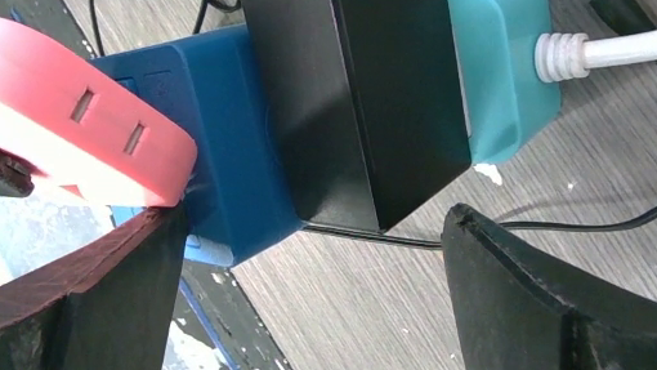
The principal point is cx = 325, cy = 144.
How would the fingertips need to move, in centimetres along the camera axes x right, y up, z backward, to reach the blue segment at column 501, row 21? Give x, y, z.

4.5, 4.7, 1.8

